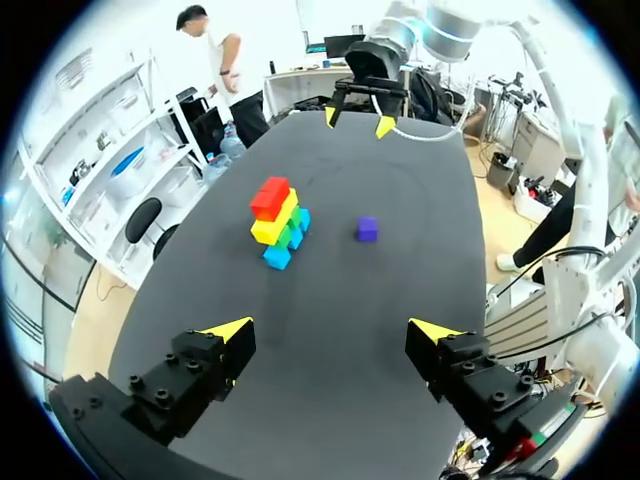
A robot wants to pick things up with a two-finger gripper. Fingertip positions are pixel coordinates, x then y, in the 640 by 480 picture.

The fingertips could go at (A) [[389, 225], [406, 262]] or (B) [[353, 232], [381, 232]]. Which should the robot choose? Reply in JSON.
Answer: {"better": "B", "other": "misses"}

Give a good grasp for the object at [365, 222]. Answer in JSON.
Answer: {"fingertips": [[353, 233], [381, 232]]}

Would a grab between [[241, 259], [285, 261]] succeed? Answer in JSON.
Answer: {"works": false, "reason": "misses"}

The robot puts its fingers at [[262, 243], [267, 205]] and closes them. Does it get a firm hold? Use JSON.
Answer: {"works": false, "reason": "finger_hits_object"}

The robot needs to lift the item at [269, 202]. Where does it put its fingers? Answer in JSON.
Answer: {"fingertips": [[250, 214], [302, 193]]}

